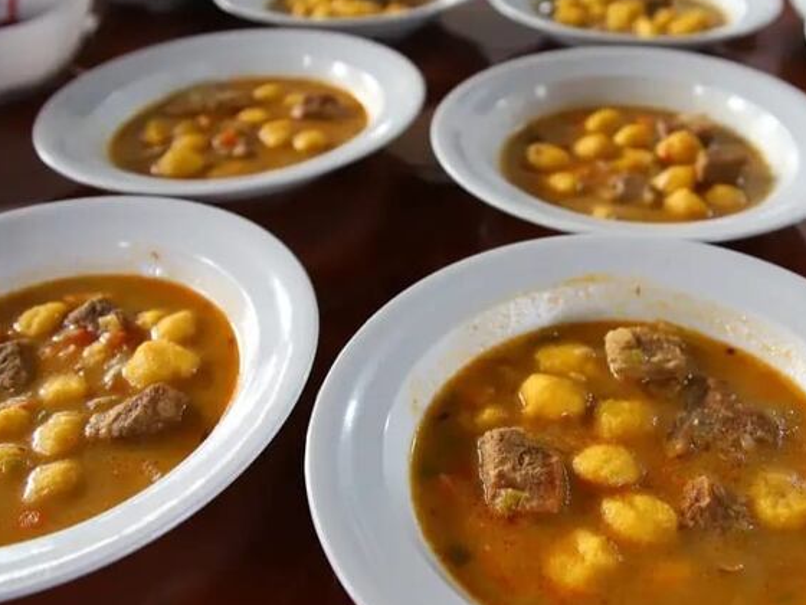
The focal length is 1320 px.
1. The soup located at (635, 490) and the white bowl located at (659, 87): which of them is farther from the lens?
the white bowl
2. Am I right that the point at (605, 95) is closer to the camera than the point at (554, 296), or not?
no
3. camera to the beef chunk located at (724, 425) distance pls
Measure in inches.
19.4 in
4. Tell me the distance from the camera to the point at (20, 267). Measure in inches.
22.4 in
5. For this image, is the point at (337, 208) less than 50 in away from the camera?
yes
